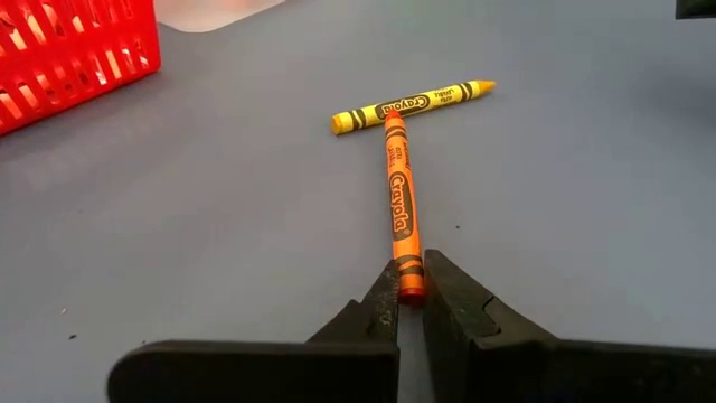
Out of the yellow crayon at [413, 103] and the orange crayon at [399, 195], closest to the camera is the orange crayon.
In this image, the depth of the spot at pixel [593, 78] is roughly 21.0 cm.
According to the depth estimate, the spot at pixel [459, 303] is 6.9 cm from the camera.
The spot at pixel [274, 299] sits 11.0 cm from the camera.
